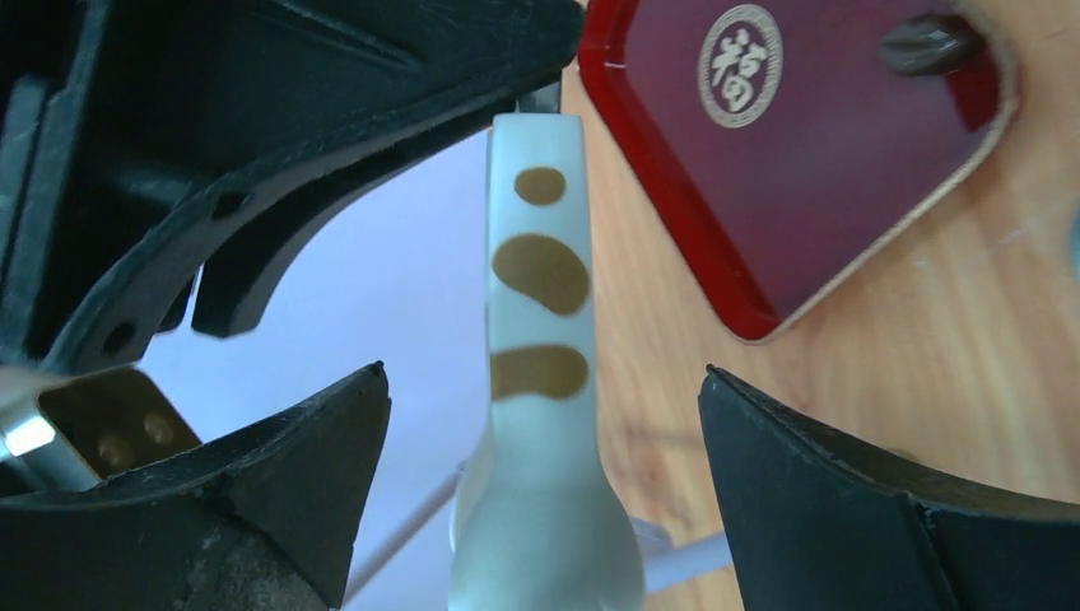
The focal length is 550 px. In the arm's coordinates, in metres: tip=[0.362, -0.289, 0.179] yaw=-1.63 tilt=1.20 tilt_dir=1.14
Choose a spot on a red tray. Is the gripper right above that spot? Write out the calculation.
Red tray: at (792, 171)
Spot straight below the gripper: (939, 277)
Gap right in the image ≈ -0.076 m
Gap up in the image ≈ 0.020 m
Image right, in the arm's axes = (cos(yaw), sin(yaw)) = (cos(-1.63), sin(-1.63)) = (-0.059, -0.998)
Image up, in the arm's axes = (-sin(yaw), cos(yaw)) = (0.998, -0.059)
Move = gap right × image right + gap up × image up = -0.076 × (-0.059, -0.998) + 0.020 × (0.998, -0.059) = (0.024, 0.075) m
Target = tip + move = (0.362, -0.289) + (0.024, 0.075) = (0.386, -0.214) m
Length of the move = √(0.024² + 0.075²) = 0.079 m
Lined up (within 0.02 m)? 0.079 ≥ 0.02, so no
